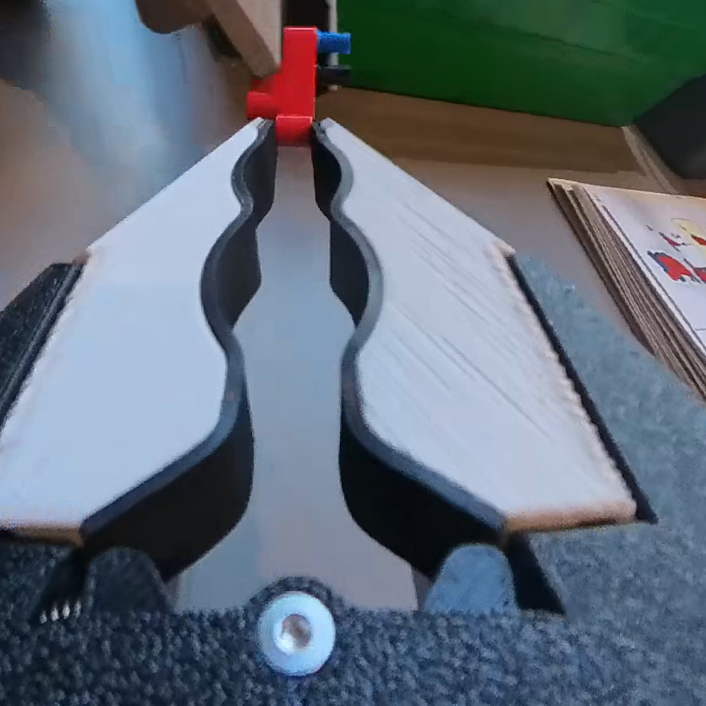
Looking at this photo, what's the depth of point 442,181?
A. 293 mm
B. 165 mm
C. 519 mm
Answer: A. 293 mm
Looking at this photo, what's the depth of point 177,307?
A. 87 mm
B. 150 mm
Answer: A. 87 mm
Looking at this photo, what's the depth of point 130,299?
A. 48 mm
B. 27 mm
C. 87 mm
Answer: C. 87 mm
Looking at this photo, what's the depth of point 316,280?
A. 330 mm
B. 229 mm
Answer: B. 229 mm
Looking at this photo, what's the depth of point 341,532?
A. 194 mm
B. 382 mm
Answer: A. 194 mm
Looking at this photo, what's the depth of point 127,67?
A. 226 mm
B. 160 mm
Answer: A. 226 mm
